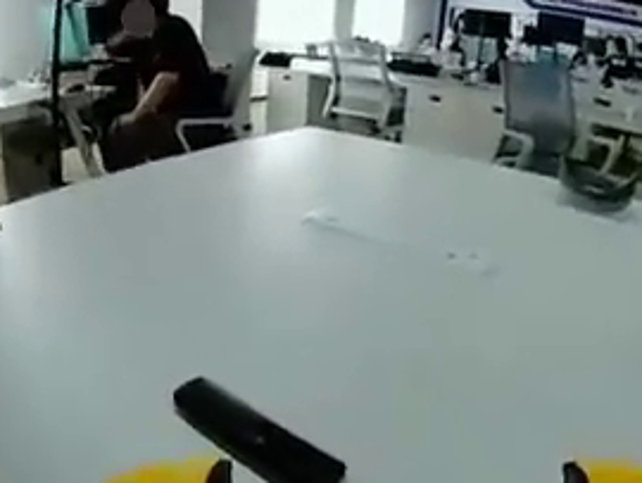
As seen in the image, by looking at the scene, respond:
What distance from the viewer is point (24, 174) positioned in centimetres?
229.9

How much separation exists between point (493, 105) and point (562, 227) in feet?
6.75

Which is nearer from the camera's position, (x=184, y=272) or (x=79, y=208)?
(x=184, y=272)

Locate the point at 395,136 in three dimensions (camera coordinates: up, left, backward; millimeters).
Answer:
(669, -469, -3129)

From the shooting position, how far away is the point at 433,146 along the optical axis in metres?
2.92

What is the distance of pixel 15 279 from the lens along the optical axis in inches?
21.94

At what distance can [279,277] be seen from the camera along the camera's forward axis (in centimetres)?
59.7

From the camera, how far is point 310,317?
1.688ft

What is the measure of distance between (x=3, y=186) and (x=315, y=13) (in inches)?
164.17

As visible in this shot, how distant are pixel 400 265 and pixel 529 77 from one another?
2071 millimetres

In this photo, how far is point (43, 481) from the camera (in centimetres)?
29.4

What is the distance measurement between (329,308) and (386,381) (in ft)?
0.43

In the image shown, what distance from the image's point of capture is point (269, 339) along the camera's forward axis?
1.566 feet

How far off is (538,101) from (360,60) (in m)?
1.32

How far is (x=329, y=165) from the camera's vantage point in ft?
3.50

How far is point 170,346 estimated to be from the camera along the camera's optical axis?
1.509 ft

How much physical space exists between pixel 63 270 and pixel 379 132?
276.8 centimetres

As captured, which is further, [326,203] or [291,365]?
[326,203]

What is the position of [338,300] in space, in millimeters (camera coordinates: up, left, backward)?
(-65, -19, -550)

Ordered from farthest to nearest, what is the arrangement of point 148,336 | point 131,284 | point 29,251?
point 29,251 > point 131,284 > point 148,336

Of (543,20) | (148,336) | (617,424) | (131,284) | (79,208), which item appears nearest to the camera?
(617,424)

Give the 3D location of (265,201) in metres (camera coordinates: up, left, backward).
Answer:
(0.067, 0.094, -0.838)

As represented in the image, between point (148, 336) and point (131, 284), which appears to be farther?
point (131, 284)
